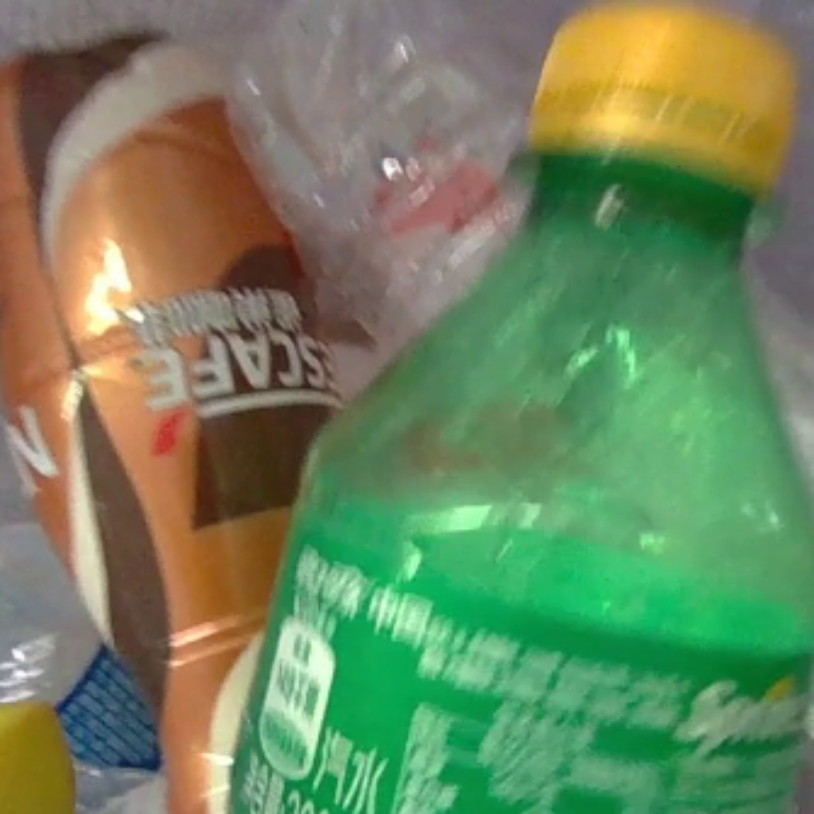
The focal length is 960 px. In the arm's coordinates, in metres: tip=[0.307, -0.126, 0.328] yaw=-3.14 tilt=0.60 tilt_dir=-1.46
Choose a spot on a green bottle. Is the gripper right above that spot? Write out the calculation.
Green bottle: at (552, 681)
Going straight down, the gripper lands at: (507, 750)
Gap right in the image ≈ 0.005 m
Gap up in the image ≈ 0.007 m
Image right, in the arm's axes = (cos(yaw), sin(yaw)) = (cos(-3.14), sin(-3.14)) = (-1.000, -0.002)
Image up, in the arm's axes = (-sin(yaw), cos(yaw)) = (0.002, -1.000)
Move = gap right · image right + gap up · image up = 0.005 · (-1.000, -0.002) + 0.007 · (0.002, -1.000) = (-0.005, -0.007) m
Goal = tip + move = (0.307, -0.126) + (-0.005, -0.007) = (0.302, -0.133) m
Distance to move = √((-0.005)² + (-0.007)²) = 0.009 m
Lined up (within 0.02 m)? 0.009 < 0.02, so yes
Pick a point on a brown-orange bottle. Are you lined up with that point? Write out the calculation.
Brown-orange bottle: at (127, 462)
Going straight down, the gripper lands at: (507, 750)
Gap right in the image ≈ -0.063 m
Gap up in the image ≈ 0.032 m
Image right, in the arm's axes = (cos(yaw), sin(yaw)) = (cos(-3.14), sin(-3.14)) = (-1.000, -0.002)
Image up, in the arm's axes = (-sin(yaw), cos(yaw)) = (0.002, -1.000)
Move = gap right · image right + gap up · image up = -0.063 · (-1.000, -0.002) + 0.032 · (0.002, -1.000) = (0.063, -0.032) m
Goal = tip + move = (0.307, -0.126) + (0.063, -0.032) = (0.370, -0.158) m
Distance to move = √(0.063² + (-0.032)²) = 0.071 m
Lined up (within 0.02 m)? 0.071 ≥ 0.02, so no
